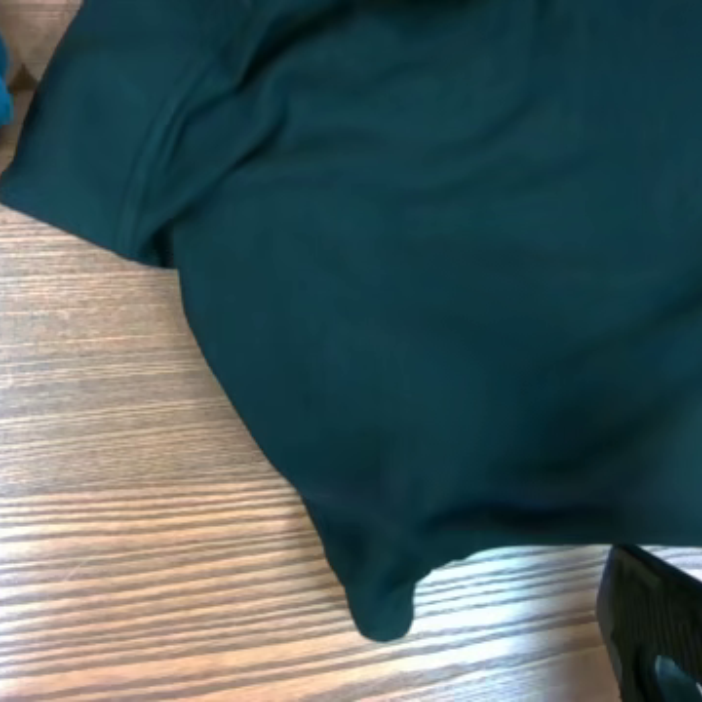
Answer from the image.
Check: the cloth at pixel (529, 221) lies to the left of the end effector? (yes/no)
no
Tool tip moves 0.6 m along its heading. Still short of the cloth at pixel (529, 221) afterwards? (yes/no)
no
